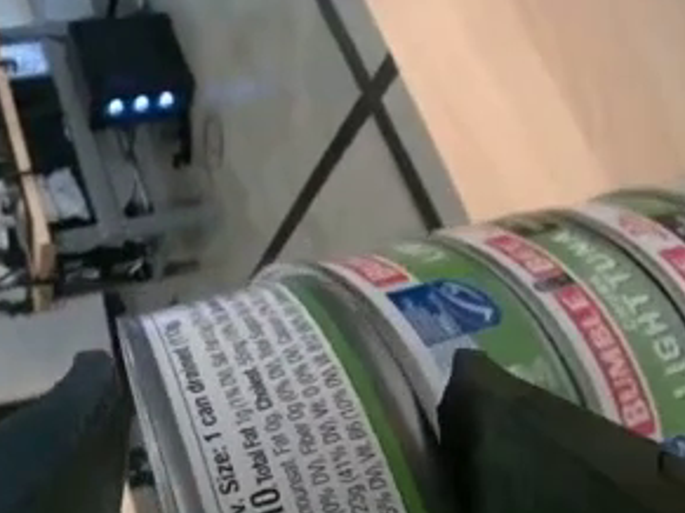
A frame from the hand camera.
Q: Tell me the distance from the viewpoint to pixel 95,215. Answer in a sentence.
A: I'd say 322 cm.
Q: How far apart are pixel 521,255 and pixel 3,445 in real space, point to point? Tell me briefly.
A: Somewhere around 11 cm.
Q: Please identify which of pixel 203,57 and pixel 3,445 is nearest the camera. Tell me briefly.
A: Looks like pixel 3,445.
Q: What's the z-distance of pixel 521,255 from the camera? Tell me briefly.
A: Maybe 16 cm.
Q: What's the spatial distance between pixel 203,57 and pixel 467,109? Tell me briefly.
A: Around 297 cm.
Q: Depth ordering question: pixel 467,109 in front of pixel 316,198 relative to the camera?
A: Yes.
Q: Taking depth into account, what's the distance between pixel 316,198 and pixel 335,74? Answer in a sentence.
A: I'd say 45 cm.
